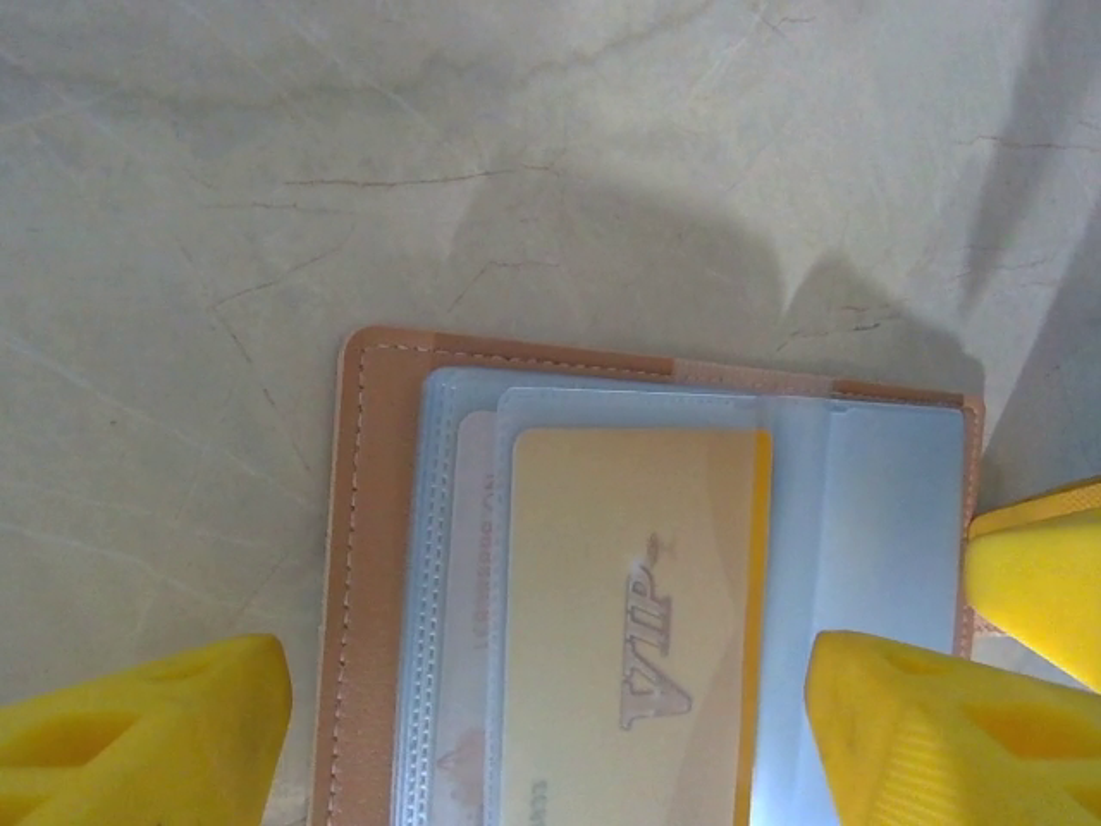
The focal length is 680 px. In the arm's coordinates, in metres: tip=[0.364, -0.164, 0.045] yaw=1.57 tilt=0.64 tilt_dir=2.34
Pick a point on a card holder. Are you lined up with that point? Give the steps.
Card holder: pixel (367, 517)
Spot straight below the gripper: (495, 633)
Error right in the picture ≈ -0.018 m
Error up in the picture ≈ 0.019 m
Picture right, in the arm's axes = (cos(yaw), sin(yaw)) = (cos(1.57), sin(1.57)) = (0.001, 1.000)
Picture up, in the arm's axes = (-sin(yaw), cos(yaw)) = (-1.000, 0.001)
Move = error right × picture right + error up × picture up = -0.018 × (0.001, 1.000) + 0.019 × (-1.000, 0.001) = (-0.019, -0.018) m
Goal = tip + move = (0.364, -0.164) + (-0.019, -0.018) = (0.345, -0.182) m
Length of the move = √((-0.019)² + (-0.018)²) = 0.026 m
Lined up (within 0.02 m)? 0.026 ≥ 0.02, so no
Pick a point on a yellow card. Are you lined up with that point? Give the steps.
Yellow card: pixel (637, 585)
Spot straight below the gripper: (495, 633)
Error right in the picture ≈ 0.026 m
Error up in the picture ≈ 0.004 m
Picture right, in the arm's axes = (cos(yaw), sin(yaw)) = (cos(1.57), sin(1.57)) = (0.001, 1.000)
Picture up, in the arm's axes = (-sin(yaw), cos(yaw)) = (-1.000, 0.001)
Move = error right × picture right + error up × picture up = 0.026 × (0.001, 1.000) + 0.004 × (-1.000, 0.001) = (-0.004, 0.026) m
Goal = tip + move = (0.364, -0.164) + (-0.004, 0.026) = (0.360, -0.138) m
Length of the move = √((-0.004)² + 0.026²) = 0.026 m
Lined up (within 0.02 m)? 0.026 ≥ 0.02, so no
